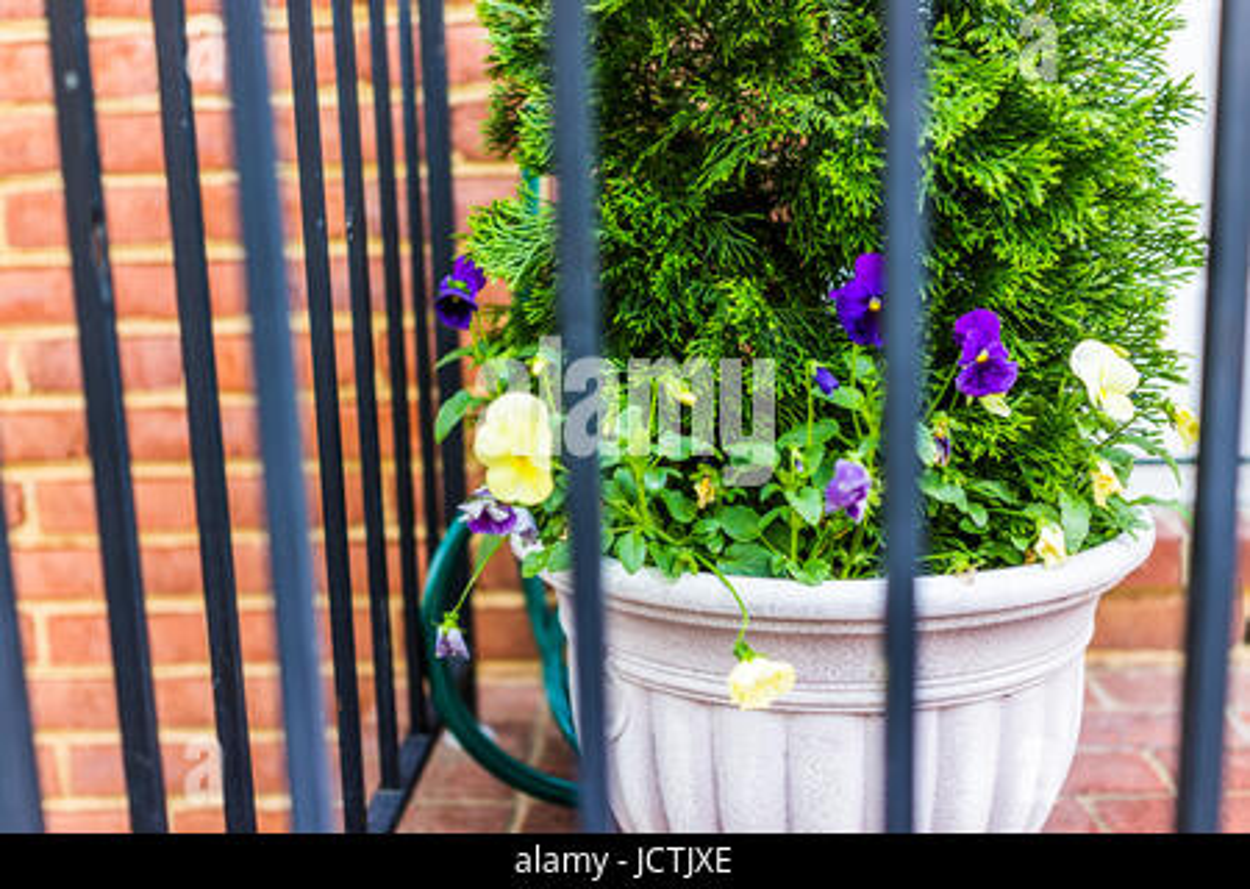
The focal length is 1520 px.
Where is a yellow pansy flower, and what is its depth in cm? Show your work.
Pixel: (518, 448)
Edges: (512, 393), (520, 504)
Size in pixels = √((520 − 512)² + (504 − 393)²) = 111 px
True size ≈ 7.0 cm
Distance from the camera = focal length × true size / size in pixels = 1520 × 7.0 / 111 = 95.9 cm
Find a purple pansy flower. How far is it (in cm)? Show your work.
Pixel: (862, 301)
Edges: (856, 343), (870, 254)
Size in pixels = √((870 − 856)² + (343 − 254)²) = 90 px
True size ≈ 6.0 cm
Distance from the camera = focal length × true size / size in pixels = 1520 × 6.0 / 90 = 101.3 cm
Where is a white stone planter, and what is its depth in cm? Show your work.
Pixel: (843, 698)
Edges: (609, 720), (1081, 676)
Size in pixels = √((1081 − 609)² + (720 − 676)²) = 474 px
True size ≈ 32.8 cm
Distance from the camera = focal length × true size / size in pixels = 1520 × 32.8 / 474 = 105.2 cm
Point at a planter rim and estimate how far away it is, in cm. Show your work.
Pixel: (870, 590)
Edges: (559, 590), (1148, 551)
Size in pixels = √((1148 − 559)² + (590 − 551)²) = 590 px
True size ≈ 39.0 cm
Distance from the camera = focal length × true size / size in pixels = 1520 × 39.0 / 590 = 100.5 cm
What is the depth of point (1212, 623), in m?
0.702
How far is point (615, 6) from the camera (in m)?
1.028
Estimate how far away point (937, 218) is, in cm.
104.6
